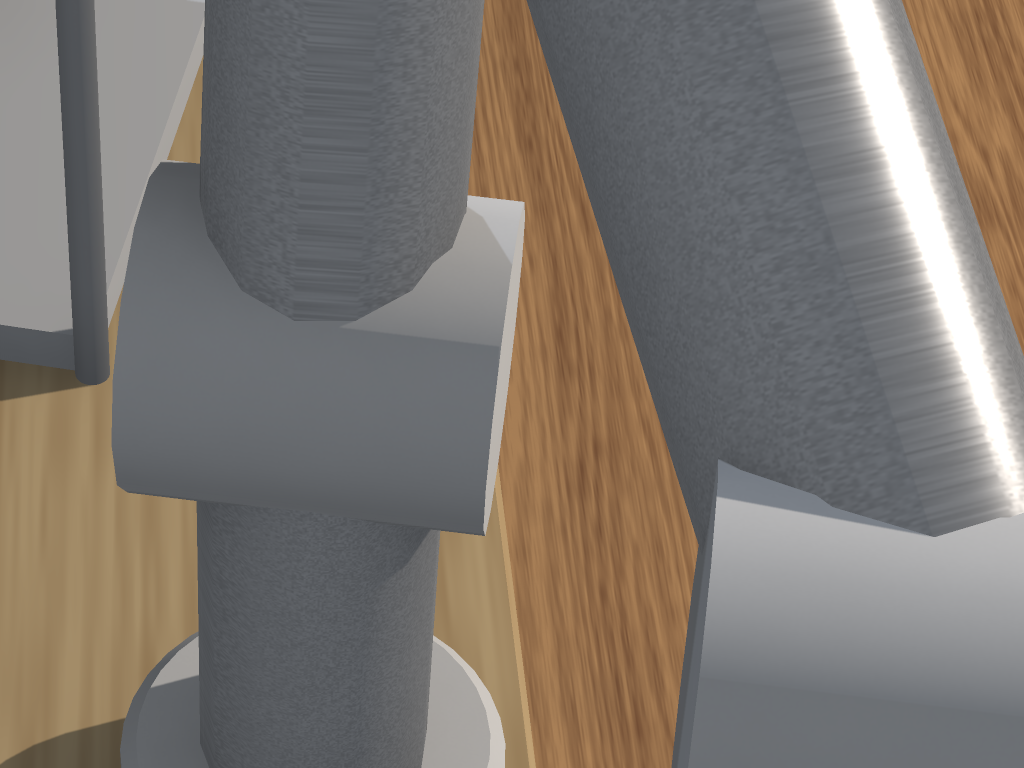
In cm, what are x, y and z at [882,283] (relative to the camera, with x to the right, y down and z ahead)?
(5.5, -1.5, 45.0)

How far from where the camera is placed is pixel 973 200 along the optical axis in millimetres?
2016

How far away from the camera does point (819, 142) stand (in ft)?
1.49

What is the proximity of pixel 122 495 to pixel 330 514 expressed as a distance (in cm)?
21.3

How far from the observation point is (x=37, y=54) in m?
0.98

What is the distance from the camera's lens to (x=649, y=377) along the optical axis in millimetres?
476

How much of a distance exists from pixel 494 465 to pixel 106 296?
0.23 metres

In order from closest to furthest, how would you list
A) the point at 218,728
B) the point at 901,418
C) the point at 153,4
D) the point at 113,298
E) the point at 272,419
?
the point at 901,418 → the point at 272,419 → the point at 218,728 → the point at 113,298 → the point at 153,4

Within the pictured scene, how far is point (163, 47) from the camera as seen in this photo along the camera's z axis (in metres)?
0.98

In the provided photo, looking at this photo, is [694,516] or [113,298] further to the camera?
[113,298]

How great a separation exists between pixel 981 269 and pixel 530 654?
1.26 meters

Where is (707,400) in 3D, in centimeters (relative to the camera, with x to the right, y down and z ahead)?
(2.9, 0.2, 45.7)

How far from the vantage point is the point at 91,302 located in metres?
0.87

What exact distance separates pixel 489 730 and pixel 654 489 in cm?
104.9

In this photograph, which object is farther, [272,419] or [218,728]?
[218,728]

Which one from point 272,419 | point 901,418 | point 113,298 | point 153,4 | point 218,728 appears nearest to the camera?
point 901,418

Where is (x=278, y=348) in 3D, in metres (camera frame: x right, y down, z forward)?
(-0.048, -0.007, 0.630)

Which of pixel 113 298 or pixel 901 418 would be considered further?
pixel 113 298

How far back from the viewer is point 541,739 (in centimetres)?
167.0

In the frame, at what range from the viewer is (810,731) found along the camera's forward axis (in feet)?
1.41

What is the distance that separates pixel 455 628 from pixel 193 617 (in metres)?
0.07

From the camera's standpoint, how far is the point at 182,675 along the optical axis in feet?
2.53

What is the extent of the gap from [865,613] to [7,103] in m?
0.58
